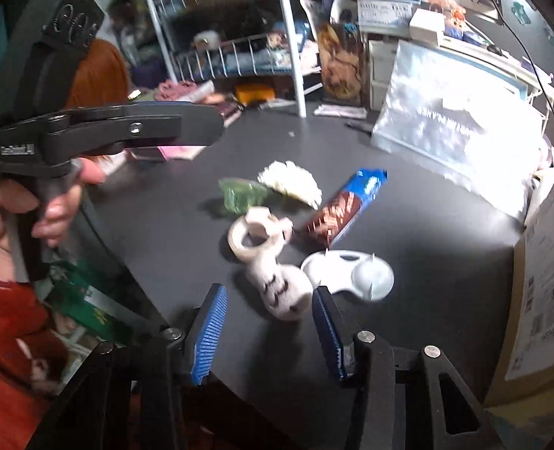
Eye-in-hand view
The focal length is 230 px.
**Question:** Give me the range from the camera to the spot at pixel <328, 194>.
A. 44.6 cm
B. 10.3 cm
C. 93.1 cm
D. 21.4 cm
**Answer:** D

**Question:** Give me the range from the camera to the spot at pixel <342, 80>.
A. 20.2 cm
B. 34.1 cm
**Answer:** B

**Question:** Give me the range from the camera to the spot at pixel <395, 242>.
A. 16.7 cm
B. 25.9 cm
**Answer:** A

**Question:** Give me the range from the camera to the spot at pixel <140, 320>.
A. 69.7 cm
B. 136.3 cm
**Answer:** A

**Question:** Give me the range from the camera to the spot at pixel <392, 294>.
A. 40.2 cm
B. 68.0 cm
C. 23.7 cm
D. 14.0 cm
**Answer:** D

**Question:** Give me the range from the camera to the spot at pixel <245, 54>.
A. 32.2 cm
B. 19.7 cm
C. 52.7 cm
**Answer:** A

